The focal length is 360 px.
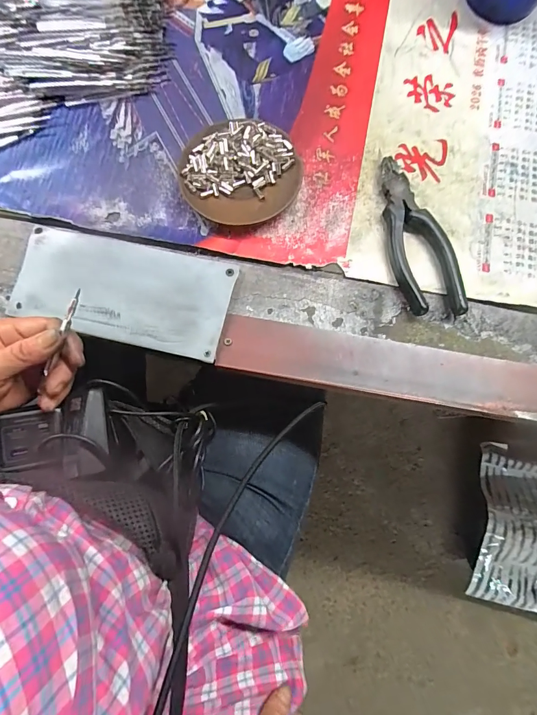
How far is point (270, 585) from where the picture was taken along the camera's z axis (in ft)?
1.147

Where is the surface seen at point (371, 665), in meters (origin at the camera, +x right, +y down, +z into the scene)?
(0.233, 0.699, 0.825)

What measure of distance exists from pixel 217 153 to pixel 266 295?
0.148 metres

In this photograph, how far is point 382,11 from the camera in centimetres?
40.8

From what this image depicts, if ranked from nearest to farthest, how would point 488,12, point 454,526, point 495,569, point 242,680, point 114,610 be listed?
point 114,610 → point 242,680 → point 488,12 → point 495,569 → point 454,526

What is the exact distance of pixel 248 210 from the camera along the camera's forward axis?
1.149 ft

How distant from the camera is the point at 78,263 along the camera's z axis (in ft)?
1.117

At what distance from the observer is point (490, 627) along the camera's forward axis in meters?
0.823

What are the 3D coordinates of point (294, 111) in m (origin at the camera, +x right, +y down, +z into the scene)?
(0.028, -0.261, 0.384)

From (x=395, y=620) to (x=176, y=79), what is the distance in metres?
1.081

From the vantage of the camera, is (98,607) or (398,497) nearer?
(98,607)

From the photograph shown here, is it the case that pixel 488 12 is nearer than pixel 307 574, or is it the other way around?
pixel 488 12

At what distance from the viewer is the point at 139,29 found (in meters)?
0.380

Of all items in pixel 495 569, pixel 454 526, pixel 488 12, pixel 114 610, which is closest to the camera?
pixel 114 610

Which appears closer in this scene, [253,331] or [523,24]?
[253,331]

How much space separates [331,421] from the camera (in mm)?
912

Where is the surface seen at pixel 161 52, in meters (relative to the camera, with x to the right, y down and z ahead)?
(-0.115, -0.328, 0.390)

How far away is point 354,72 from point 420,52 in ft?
0.246

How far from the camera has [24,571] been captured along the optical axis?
6.62 inches

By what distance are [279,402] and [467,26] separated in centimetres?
45.9

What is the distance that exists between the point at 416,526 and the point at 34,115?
1.020 m

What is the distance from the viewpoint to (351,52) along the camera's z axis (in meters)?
0.395

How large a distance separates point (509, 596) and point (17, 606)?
3.179 ft
